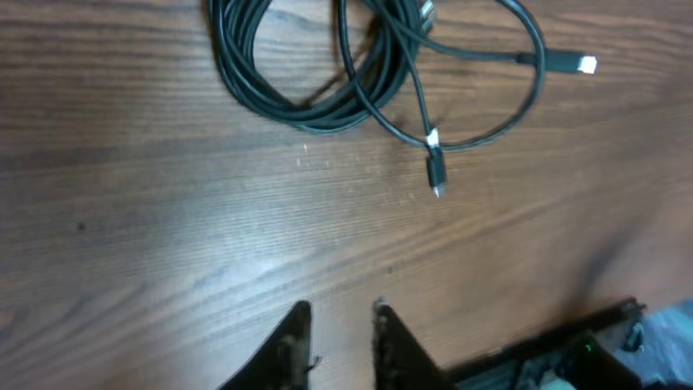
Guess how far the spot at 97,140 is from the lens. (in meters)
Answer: 0.182 meters or so.
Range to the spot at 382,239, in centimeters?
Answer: Depth: 28.6 centimeters.
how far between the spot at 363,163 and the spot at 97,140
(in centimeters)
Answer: Looks like 15.7 centimeters.
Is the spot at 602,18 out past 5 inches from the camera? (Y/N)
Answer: Y.
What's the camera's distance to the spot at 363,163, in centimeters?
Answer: Its depth is about 25.0 centimeters.
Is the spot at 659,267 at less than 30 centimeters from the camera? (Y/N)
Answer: N.
